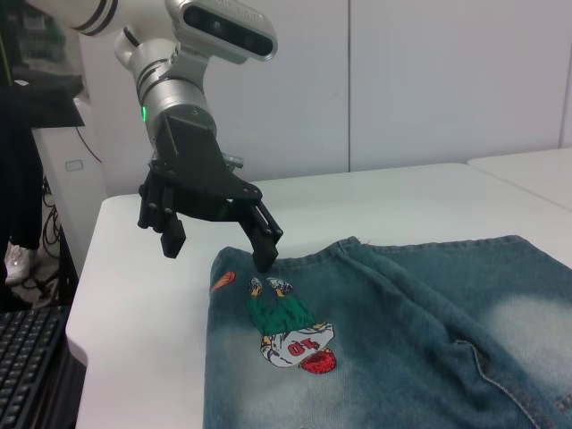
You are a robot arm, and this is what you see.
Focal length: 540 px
<question>Work out which of the surface at (298, 324) and the leg hem @ (295, 259) is closer to the camera. Answer in a sentence.</question>
<answer>The surface at (298, 324) is closer to the camera.</answer>
<question>Less than 700 mm between the lens and the surface at (429, 169)? Yes or no?</question>
<answer>No.</answer>
<question>Check whether the distance from the camera to the keyboard @ (28, 366) exceeds 1000 mm. Yes or no?</question>
<answer>No.</answer>
<question>490 mm — is the surface at (310, 62) closer than that to the camera? Yes or no?</question>
<answer>No.</answer>
<question>I want to know how far the surface at (56, 370) is from the camera. Tell me briefly.</question>
<answer>Somewhere near 734 mm.</answer>
<question>Farther one, the surface at (129, 130) or the surface at (221, 251)? Answer in a sentence.</question>
<answer>The surface at (129, 130) is the farther one.</answer>
<question>What's the camera depth reading for the surface at (172, 305)? Answer in a sentence.</question>
<answer>That's 513 mm.</answer>
